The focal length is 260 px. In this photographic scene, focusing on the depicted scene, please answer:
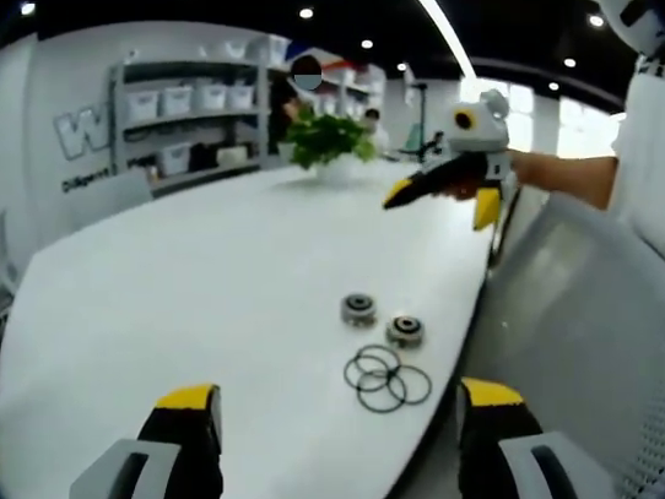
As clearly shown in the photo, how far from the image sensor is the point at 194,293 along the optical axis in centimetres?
33.5

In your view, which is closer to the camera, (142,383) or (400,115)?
(142,383)

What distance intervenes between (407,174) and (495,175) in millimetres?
1132

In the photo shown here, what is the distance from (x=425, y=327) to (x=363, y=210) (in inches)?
17.85

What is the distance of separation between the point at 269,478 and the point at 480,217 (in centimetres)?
29.3

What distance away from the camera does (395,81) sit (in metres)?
4.358

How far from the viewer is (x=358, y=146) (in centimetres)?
88.0

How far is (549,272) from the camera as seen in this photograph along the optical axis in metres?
0.227

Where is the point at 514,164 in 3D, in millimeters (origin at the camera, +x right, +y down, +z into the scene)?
(241, -117, 273)

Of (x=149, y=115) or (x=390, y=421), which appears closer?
(x=390, y=421)

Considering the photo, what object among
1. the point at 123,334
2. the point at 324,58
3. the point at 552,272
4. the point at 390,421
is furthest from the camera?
the point at 324,58

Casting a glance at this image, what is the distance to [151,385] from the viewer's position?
186mm

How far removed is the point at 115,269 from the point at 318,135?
0.748m

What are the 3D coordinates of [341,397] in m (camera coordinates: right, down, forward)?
(0.008, 0.127, 0.198)

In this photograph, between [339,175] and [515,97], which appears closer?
[339,175]

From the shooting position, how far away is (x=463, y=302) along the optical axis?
1.050ft

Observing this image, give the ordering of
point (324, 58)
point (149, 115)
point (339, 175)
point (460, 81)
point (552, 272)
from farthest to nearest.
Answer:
1. point (460, 81)
2. point (324, 58)
3. point (149, 115)
4. point (339, 175)
5. point (552, 272)

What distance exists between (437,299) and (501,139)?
0.222 m

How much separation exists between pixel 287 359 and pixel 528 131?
17.662 feet

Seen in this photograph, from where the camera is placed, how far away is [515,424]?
0.197 ft

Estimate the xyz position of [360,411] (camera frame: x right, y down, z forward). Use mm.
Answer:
(23, 134, 185)

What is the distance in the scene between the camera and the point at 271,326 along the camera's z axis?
0.924ft

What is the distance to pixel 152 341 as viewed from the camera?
242 mm
